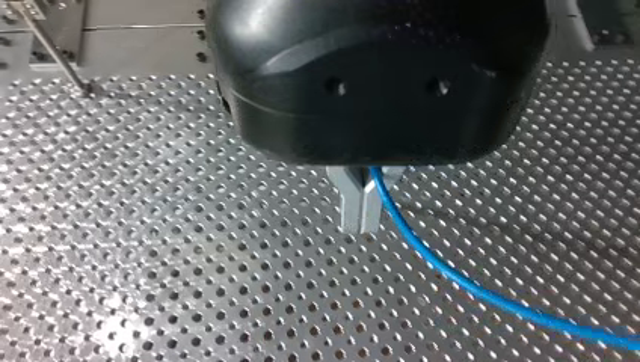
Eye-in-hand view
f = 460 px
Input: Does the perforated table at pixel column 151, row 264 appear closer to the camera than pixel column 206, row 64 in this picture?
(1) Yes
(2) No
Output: 1
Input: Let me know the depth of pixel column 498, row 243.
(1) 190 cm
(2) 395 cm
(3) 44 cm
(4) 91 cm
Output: 3
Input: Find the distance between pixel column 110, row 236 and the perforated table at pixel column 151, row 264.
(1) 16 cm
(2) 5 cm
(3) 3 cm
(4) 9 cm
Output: 2
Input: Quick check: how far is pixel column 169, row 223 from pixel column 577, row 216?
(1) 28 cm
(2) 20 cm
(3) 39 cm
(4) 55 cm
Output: 3
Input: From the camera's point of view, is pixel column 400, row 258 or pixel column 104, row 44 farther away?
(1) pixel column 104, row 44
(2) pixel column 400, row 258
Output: 1
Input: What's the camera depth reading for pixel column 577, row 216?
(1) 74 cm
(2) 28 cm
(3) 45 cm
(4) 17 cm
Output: 3
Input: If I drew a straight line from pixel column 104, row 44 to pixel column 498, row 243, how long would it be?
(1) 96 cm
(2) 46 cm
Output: 2
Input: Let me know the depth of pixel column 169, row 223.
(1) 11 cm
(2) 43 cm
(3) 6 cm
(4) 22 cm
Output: 2
